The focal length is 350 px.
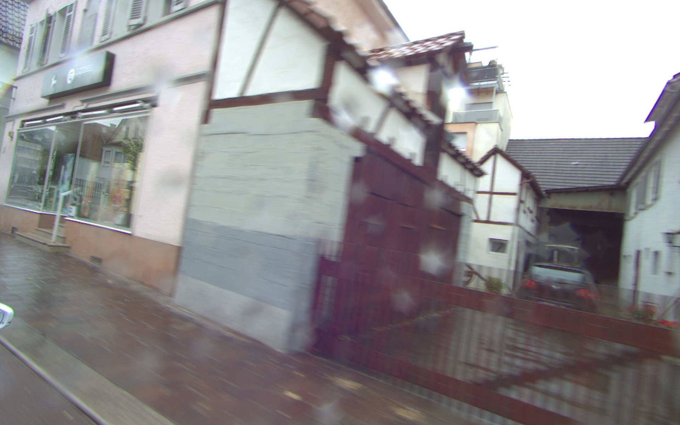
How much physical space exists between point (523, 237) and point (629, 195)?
5032mm

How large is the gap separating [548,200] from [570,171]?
22.3 ft

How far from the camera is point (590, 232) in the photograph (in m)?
19.2

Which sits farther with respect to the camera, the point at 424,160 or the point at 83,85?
the point at 83,85

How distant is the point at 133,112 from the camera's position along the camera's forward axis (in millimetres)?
6786

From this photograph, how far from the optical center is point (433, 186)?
23.1 ft

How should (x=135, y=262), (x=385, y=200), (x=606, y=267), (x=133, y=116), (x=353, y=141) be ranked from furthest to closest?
1. (x=606, y=267)
2. (x=133, y=116)
3. (x=135, y=262)
4. (x=385, y=200)
5. (x=353, y=141)

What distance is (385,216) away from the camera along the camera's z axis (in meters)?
5.58

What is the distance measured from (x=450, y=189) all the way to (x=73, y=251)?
8312 mm

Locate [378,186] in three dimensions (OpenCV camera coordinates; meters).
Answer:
(0.55, -0.52, 5.32)

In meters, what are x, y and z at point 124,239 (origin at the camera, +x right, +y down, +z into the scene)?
(-3.98, 0.30, 6.40)

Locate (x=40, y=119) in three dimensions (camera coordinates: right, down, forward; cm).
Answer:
(-837, -275, 972)

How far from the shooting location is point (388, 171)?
18.2 feet

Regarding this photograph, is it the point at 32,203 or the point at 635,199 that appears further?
the point at 635,199

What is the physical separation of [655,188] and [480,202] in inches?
218

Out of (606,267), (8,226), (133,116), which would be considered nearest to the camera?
(133,116)

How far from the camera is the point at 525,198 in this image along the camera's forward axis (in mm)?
14694

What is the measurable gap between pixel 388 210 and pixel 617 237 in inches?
747

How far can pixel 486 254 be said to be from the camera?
14.5 metres

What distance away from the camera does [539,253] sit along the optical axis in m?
20.5

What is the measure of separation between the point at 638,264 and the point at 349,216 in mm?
13318

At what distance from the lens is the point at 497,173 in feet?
47.9

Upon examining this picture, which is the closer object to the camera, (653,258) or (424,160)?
(424,160)
